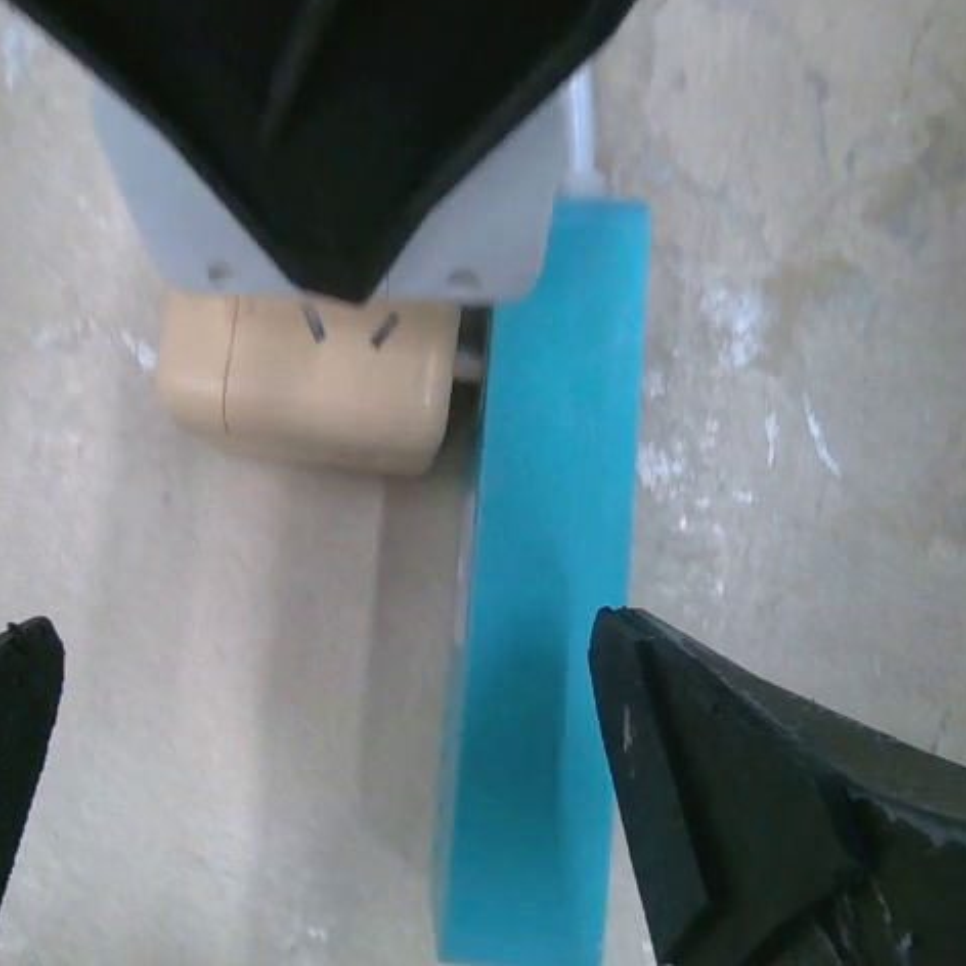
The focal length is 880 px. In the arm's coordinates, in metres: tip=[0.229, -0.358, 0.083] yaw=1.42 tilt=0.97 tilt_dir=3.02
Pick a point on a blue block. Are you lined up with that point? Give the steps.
Blue block: pixel (527, 793)
Going straight down, the gripper lands at: (362, 617)
Offset right in the picture ≈ 0.034 m
Offset up in the picture ≈ -0.032 m
Picture right, in the arm's axes = (cos(yaw), sin(yaw)) = (cos(1.42), sin(1.42)) = (0.150, 0.989)
Picture up, in the arm's axes = (-sin(yaw), cos(yaw)) = (-0.989, 0.150)
Move = offset right × picture right + offset up × picture up = 0.034 × (0.150, 0.989) + (-0.032) × (-0.989, 0.150) = (0.037, 0.029) m
New position = tip + move = (0.229, -0.358) + (0.037, 0.029) = (0.266, -0.329) m
Distance to move = √(0.037² + 0.029²) = 0.047 m
Lined up (within 0.02 m)? 0.047 ≥ 0.02, so no
